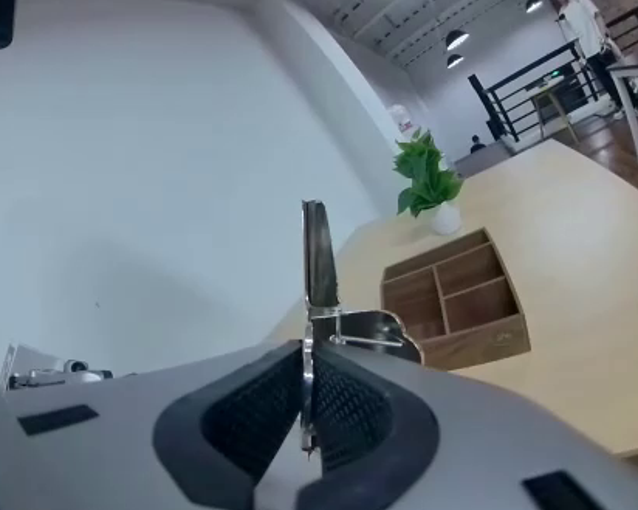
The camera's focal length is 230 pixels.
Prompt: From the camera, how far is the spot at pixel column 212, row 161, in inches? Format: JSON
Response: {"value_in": 30.9}

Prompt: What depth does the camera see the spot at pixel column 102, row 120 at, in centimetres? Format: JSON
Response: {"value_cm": 51.4}

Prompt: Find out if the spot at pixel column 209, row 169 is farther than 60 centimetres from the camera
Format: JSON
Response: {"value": true}

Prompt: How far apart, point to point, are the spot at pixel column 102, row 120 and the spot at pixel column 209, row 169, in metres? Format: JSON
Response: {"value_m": 0.416}

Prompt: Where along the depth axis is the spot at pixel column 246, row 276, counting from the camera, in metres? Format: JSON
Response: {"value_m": 0.777}

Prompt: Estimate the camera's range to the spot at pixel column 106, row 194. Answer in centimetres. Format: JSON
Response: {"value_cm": 51.3}

